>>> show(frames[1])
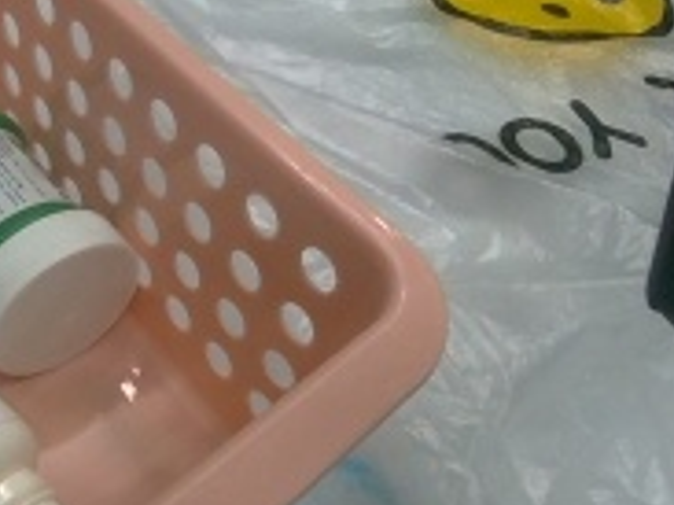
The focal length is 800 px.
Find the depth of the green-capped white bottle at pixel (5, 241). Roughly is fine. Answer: around 16 cm
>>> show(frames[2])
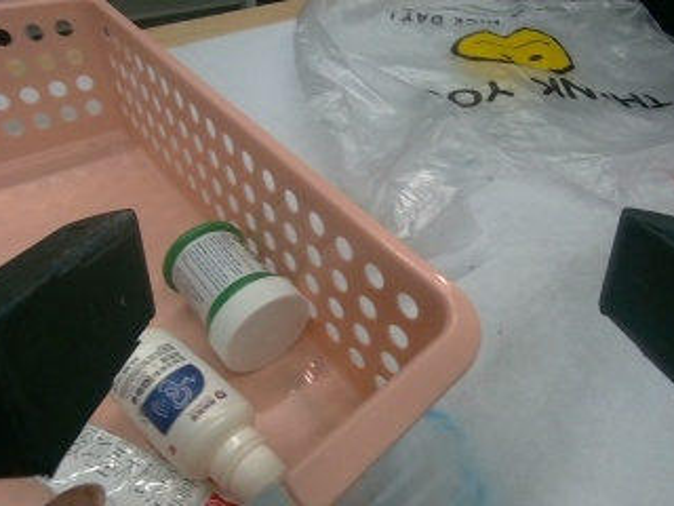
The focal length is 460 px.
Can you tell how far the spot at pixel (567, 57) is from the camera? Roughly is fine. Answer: around 43 cm
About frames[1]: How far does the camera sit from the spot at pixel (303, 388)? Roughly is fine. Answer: around 11 cm
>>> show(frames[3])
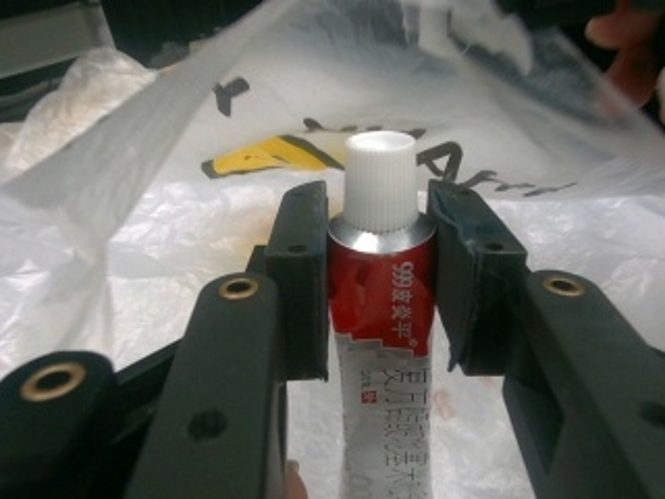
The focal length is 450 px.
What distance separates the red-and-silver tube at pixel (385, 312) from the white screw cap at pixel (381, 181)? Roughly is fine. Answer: around 3 cm
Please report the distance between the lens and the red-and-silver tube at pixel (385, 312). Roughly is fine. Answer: around 10 cm
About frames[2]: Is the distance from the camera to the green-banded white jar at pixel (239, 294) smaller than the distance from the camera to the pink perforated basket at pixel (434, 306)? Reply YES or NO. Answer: NO
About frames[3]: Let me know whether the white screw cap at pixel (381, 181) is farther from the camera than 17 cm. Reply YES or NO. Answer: NO
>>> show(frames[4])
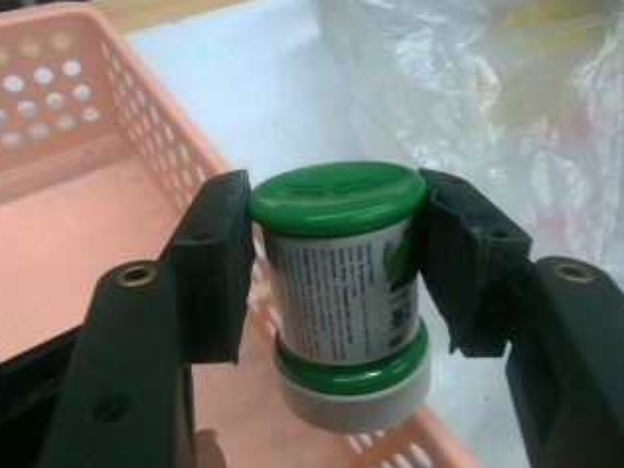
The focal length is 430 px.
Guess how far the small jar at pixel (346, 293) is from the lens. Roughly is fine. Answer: around 8 cm
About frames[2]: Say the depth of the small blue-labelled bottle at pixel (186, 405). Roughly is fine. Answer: around 15 cm
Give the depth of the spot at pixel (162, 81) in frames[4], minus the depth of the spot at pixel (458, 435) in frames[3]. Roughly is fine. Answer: 12 cm
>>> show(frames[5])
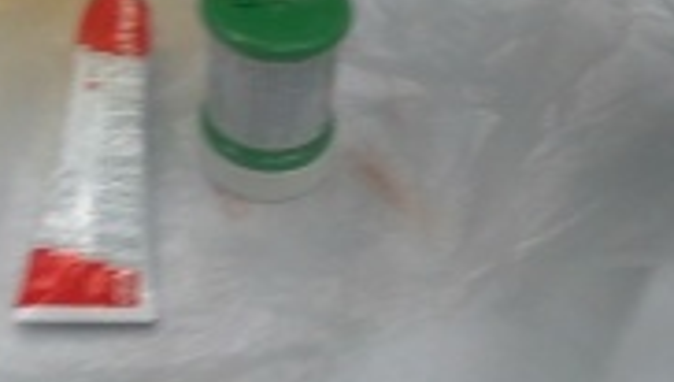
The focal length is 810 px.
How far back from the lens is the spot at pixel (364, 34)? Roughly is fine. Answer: around 29 cm
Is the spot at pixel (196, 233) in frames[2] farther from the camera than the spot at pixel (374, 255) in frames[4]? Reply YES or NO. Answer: YES
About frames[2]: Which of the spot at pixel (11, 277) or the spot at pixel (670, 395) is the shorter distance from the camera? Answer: the spot at pixel (11, 277)
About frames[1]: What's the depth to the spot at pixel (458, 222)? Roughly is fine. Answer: around 26 cm
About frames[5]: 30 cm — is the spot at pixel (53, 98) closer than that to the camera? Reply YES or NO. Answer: YES
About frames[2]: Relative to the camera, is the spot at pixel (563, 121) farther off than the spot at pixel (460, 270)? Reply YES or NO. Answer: YES
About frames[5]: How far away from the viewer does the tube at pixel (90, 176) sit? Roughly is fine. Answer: around 22 cm
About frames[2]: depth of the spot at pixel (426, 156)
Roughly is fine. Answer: around 31 cm
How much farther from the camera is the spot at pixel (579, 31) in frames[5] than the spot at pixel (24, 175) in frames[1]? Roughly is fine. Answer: 12 cm
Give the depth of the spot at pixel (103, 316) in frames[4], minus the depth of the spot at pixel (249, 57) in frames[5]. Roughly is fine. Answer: -14 cm
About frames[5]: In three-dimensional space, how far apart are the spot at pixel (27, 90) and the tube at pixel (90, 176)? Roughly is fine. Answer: around 5 cm
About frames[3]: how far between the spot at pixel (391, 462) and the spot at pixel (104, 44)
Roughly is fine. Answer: around 182 cm
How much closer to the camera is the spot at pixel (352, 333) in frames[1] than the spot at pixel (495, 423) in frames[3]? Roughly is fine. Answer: 6 cm
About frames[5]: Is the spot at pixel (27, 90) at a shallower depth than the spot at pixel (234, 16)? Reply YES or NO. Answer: NO
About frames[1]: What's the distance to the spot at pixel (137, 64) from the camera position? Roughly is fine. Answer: around 15 cm
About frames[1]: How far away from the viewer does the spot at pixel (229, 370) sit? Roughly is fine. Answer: around 18 cm
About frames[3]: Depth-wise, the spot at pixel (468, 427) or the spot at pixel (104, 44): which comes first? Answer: the spot at pixel (468, 427)
